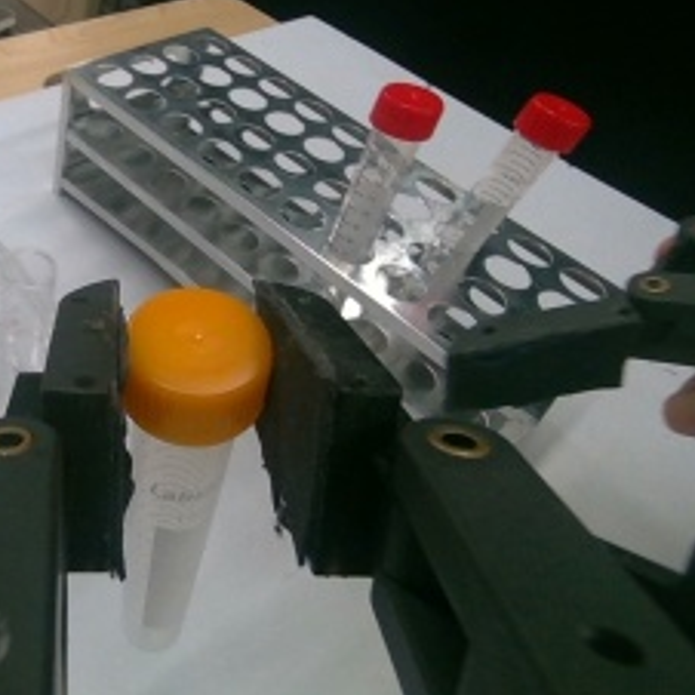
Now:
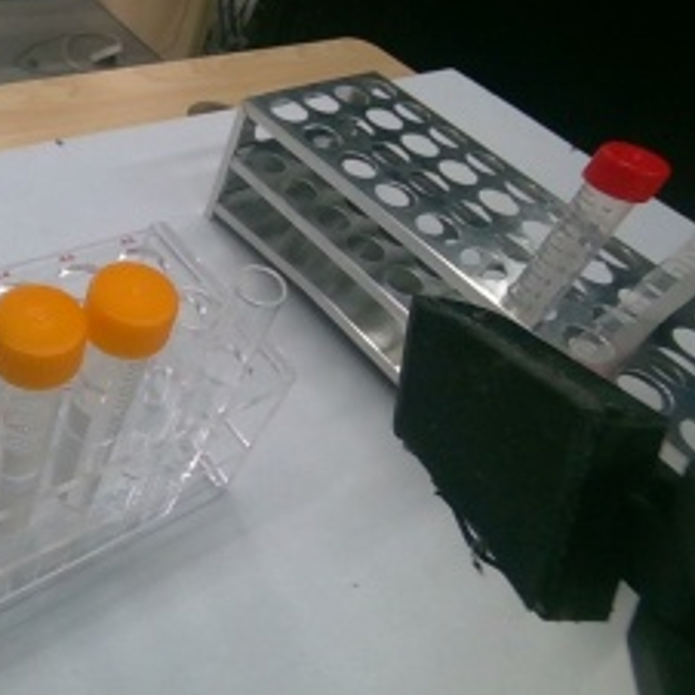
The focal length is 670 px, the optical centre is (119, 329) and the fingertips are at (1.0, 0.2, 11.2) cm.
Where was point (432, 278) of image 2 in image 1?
[262, 234]
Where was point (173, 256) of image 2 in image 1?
out of view
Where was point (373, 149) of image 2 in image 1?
[199, 108]
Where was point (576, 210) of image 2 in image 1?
[370, 154]
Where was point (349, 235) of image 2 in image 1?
[189, 197]
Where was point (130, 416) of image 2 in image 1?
out of view
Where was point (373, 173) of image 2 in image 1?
[198, 133]
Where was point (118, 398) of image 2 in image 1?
out of view
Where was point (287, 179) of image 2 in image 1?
[126, 147]
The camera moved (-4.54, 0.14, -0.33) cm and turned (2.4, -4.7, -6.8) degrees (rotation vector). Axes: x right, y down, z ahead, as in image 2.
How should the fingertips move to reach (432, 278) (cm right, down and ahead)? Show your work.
In image 1: (262, 234)
Lens distortion: small
Without the rotation = (262, 234) rotated by (-2.4, 4.7, 6.8) degrees = (329, 282)
Disparity in x = 329 - 432 = -103 px
Pixels from centre = 329 - 119 = 210 px
Depth = (focal length · move right - pixels from centre · move ahead) / disparity = (670 · (-4.54) - 210 · (-0.33)) / (-103) = (-3041.8 - (-69.3)) / (-103) = -2972.5 / (-103) = 28.9 cm
Right of the camera = (x - centre x) · depth / focal length = (432 - 119) · 28.9 / 670 = 13.5 cm
Down from the camera = (y - centre y) · depth / focal length = (278 - 329) · 28.9 / 670 = -2.2 cm
From the fingertips = (right, down, depth) - fingertips = (13.5, -2.2, 28.9) - (1.0, 0.2, 11.2) = (12.5, -2.4, 17.7) cm
Would closing now pinch that exact spot? no
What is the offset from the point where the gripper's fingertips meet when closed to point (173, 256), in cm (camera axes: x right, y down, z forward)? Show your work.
In image 1: out of view, so can't triangulate
Depth by eye ≈ 23.8 cm
Right of the camera = (x - centre x) · depth / focal length = (173 - 119) · 23.8 / 670 = 1.9 cm
Down from the camera = (y - centre y) · depth / focal length = (256 - 329) · 23.8 / 670 = -2.6 cm
From the fingertips = (right, down, depth) - fingertips = (1.9, -2.6, 23.8) - (1.0, 0.2, 11.2) = (0.9, -2.8, 12.6) cm
Would closing now pinch that exact spot? no
